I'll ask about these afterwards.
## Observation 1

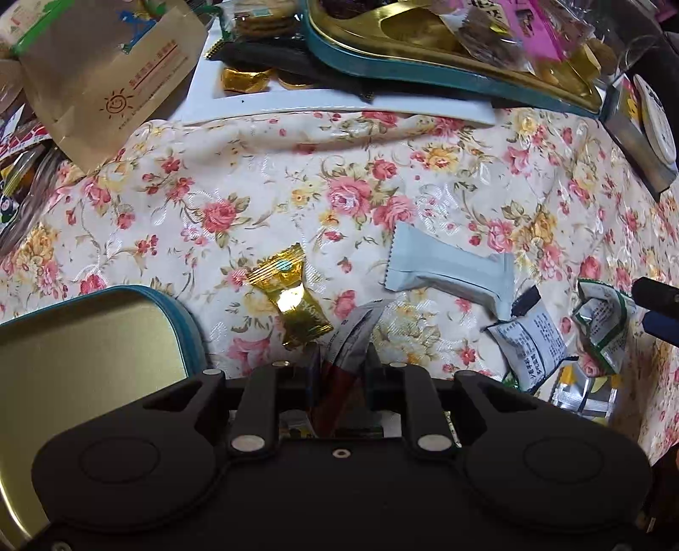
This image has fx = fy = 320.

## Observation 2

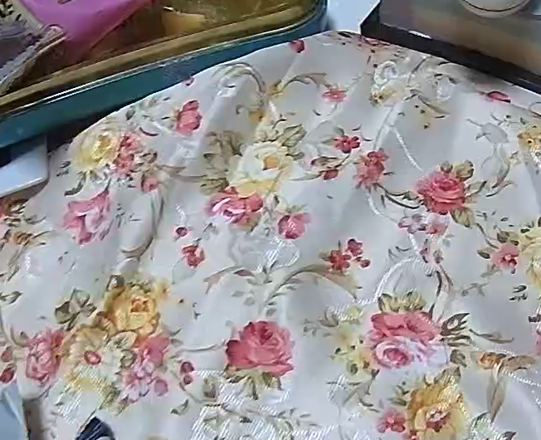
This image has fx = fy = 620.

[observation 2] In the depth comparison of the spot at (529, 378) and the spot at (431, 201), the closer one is the spot at (529, 378).
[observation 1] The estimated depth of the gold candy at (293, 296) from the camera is 18 cm.
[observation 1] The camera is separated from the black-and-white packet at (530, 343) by 16 cm.
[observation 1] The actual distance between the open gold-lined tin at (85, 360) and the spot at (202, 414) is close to 16 cm.
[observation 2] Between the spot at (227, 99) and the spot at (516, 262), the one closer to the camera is the spot at (516, 262).
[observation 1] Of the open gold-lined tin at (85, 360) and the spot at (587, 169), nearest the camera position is the open gold-lined tin at (85, 360).
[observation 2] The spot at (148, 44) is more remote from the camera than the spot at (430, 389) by 7 cm.
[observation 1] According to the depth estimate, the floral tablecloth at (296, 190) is 19 cm from the camera.
